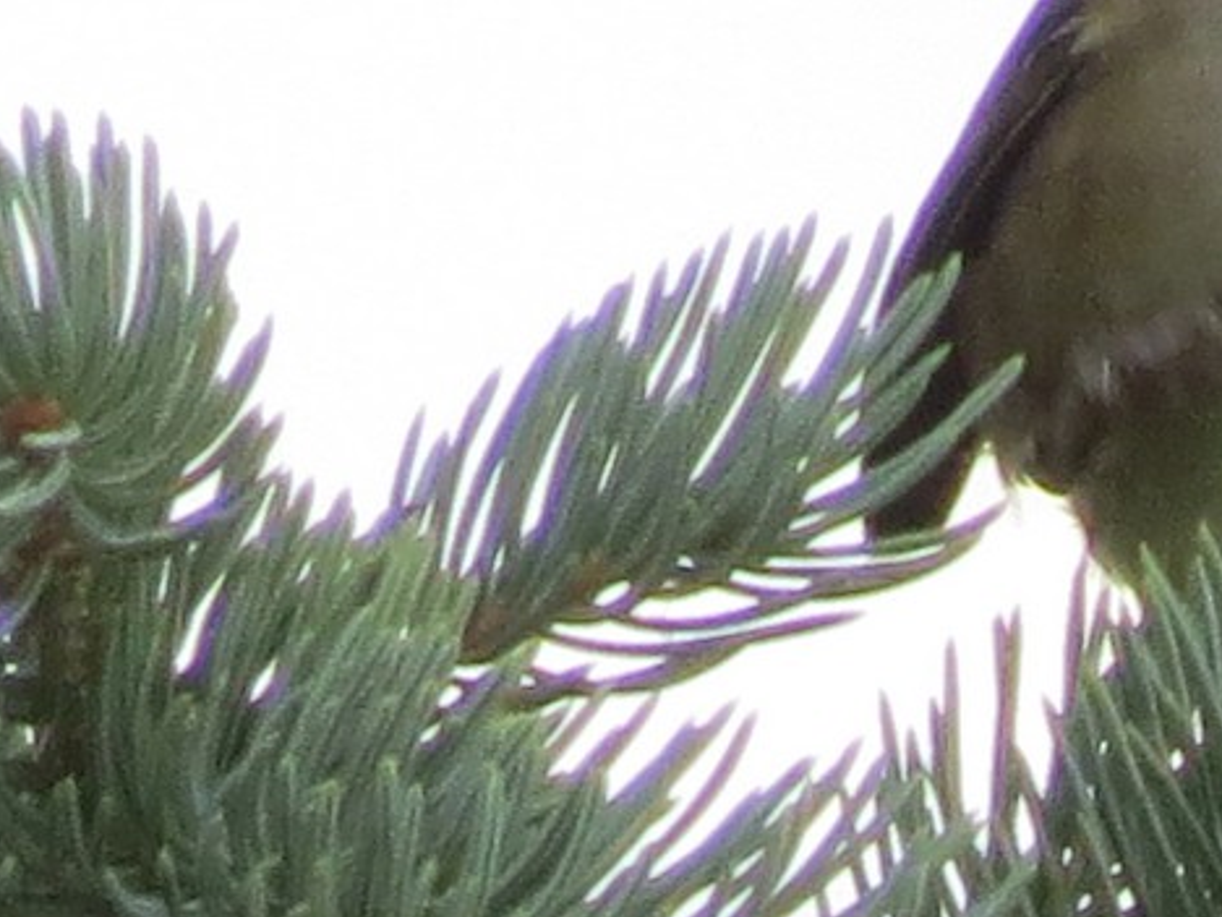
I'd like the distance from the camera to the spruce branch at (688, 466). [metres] 0.586
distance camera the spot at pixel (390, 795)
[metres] 0.553
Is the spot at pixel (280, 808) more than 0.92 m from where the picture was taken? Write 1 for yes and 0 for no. 0
